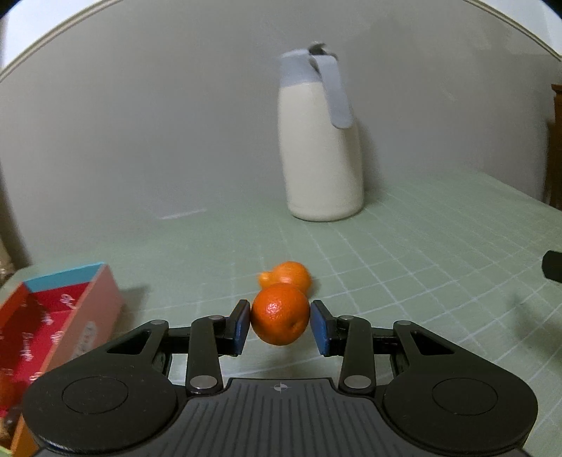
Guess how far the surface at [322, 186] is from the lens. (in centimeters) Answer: 37.5
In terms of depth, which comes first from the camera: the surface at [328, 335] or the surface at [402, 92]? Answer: surface at [328, 335]
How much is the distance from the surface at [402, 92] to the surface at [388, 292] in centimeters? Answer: 44.7
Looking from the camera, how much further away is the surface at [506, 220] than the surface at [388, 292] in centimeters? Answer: 7.4
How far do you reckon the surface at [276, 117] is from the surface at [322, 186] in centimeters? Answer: 17.9
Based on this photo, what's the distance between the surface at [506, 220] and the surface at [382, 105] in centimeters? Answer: 32.6
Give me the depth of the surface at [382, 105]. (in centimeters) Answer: 45.5
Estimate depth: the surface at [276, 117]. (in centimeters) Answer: 44.9
